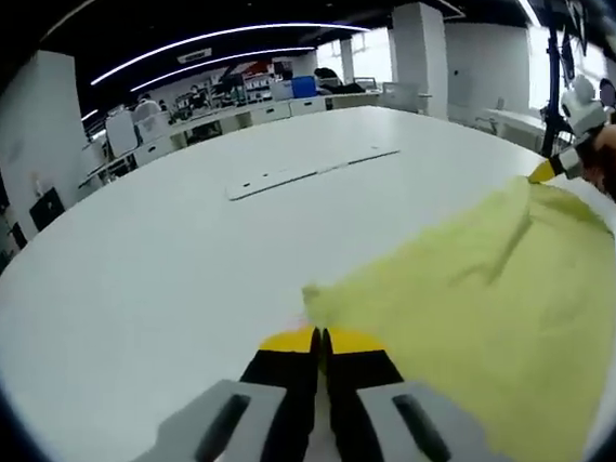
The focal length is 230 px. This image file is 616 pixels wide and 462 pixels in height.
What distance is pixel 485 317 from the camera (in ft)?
0.333

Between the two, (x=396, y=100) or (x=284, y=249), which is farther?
(x=396, y=100)

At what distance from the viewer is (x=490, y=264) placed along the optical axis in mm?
132

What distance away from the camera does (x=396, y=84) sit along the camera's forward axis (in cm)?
229.6

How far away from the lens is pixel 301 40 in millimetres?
5093

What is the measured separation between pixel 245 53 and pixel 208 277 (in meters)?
7.168

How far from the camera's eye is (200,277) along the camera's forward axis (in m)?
0.173

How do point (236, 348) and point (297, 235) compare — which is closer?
point (236, 348)

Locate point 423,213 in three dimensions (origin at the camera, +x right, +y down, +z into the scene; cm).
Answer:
(11.4, -1.7, 20.4)

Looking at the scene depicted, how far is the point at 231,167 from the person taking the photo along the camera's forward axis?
1.312ft

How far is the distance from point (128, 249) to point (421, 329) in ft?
1.043

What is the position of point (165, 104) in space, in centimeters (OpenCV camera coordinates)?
(-407.1, -354.4, 477.2)

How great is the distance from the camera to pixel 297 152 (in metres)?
0.414

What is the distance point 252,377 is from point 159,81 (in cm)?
739.0

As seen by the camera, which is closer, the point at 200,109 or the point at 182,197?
the point at 182,197

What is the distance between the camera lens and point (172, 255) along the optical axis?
0.203 m

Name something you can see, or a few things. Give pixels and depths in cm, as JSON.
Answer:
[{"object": "white table", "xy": [156, 259], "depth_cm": 20.1}, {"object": "flat white strip", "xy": [313, 172], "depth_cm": 31.6}, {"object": "yellow-green garment", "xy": [482, 302], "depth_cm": 11.0}]

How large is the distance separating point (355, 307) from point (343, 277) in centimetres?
2.8
